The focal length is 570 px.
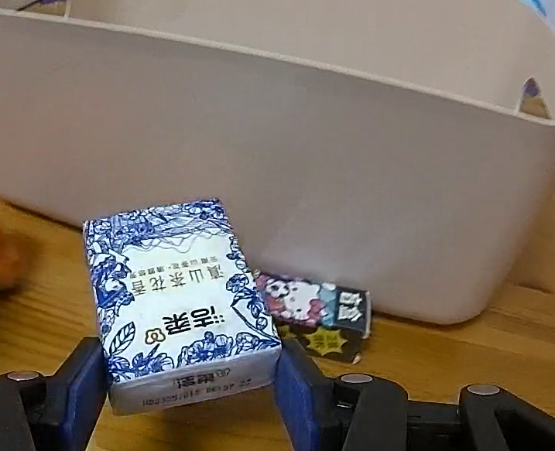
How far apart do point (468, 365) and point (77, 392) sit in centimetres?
19.5

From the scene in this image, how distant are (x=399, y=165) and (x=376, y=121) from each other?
2.0 cm

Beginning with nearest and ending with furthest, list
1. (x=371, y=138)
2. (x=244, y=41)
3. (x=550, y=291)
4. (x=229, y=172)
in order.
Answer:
(x=371, y=138) → (x=229, y=172) → (x=550, y=291) → (x=244, y=41)

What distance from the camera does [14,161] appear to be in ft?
0.832

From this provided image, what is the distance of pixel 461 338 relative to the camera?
262 mm

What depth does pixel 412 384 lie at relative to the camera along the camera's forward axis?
0.779ft

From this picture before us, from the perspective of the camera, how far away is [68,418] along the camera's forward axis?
0.095m

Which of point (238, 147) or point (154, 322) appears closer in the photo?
point (154, 322)

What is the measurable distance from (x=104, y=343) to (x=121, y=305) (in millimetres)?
12

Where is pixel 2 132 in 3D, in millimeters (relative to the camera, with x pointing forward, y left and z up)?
(242, 125, 43)

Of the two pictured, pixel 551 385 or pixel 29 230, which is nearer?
pixel 551 385

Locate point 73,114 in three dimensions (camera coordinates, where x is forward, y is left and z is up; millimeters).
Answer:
(221, 82, 45)

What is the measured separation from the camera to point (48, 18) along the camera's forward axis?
193 mm

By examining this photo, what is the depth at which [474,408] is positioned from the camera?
8.9cm

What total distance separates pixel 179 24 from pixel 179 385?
12.53 inches

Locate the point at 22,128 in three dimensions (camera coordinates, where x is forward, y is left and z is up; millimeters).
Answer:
(236, 112, 44)

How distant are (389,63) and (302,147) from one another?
0.655ft

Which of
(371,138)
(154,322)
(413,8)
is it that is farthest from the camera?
(413,8)

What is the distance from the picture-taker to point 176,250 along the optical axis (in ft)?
0.511

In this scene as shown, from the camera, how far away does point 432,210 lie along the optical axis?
21.1 centimetres

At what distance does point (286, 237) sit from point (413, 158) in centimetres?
6.5

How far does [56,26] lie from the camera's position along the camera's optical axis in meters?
0.193

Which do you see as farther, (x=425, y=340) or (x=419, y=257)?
(x=425, y=340)
